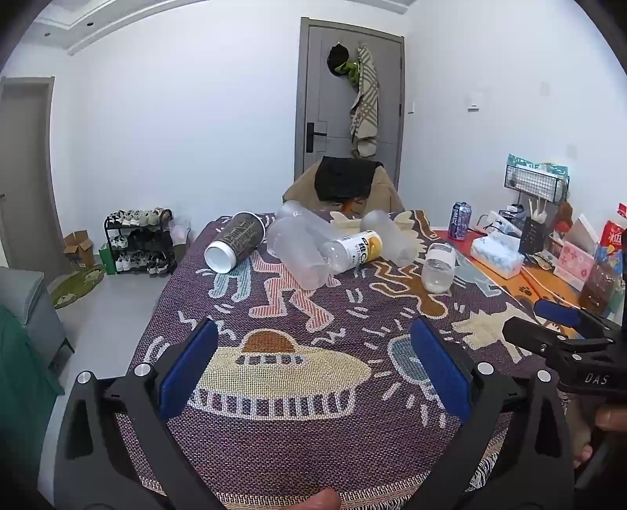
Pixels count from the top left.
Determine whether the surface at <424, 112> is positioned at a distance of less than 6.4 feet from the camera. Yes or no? Yes
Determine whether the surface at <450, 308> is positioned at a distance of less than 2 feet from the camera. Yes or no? Yes
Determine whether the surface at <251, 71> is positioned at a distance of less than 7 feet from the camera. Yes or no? Yes
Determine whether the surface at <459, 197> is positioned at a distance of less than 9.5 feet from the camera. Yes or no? Yes
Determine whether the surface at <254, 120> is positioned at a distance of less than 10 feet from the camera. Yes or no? Yes
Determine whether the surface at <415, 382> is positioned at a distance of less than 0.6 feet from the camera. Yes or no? No
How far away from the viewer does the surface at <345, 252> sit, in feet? 1.4 feet
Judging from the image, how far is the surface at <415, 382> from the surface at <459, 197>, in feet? 4.4 feet
